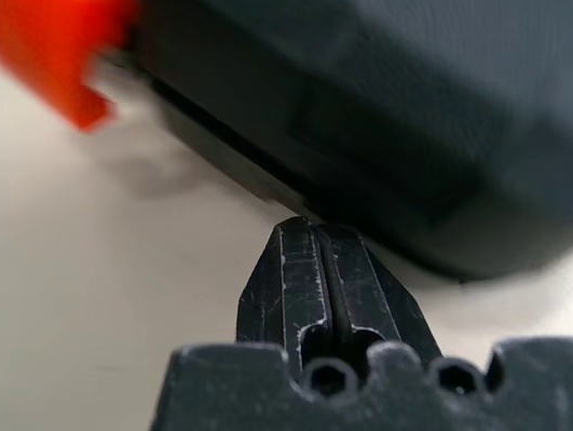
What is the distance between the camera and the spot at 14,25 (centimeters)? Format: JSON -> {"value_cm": 8.3}
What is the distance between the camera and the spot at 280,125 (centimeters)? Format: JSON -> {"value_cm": 7.7}
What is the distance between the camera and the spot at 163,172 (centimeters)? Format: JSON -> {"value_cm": 12.2}
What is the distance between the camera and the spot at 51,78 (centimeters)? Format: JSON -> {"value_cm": 8.8}
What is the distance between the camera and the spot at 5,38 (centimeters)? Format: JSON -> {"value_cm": 8.7}
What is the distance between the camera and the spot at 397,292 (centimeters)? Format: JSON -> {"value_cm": 6.7}
